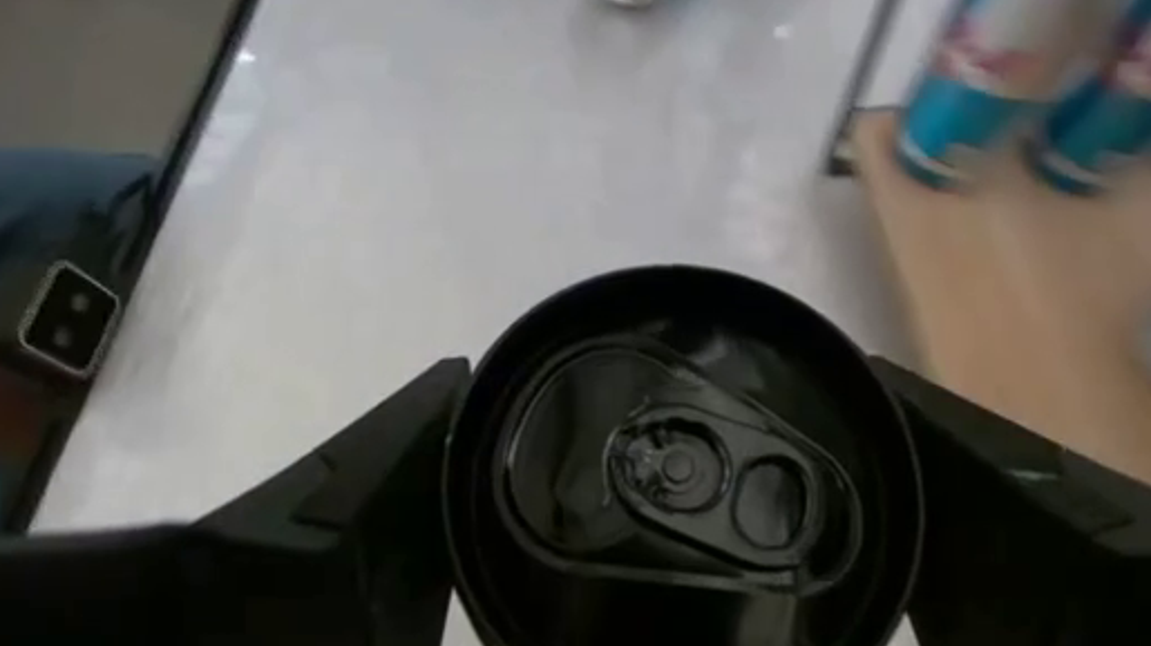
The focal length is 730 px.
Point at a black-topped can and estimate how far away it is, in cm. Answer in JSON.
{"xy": [682, 475], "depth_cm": 8.4}
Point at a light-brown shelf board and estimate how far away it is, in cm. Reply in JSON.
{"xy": [1035, 267], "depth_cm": 31.8}
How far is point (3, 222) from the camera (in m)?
0.606
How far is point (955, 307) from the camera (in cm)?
31.2
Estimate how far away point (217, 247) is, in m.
0.388
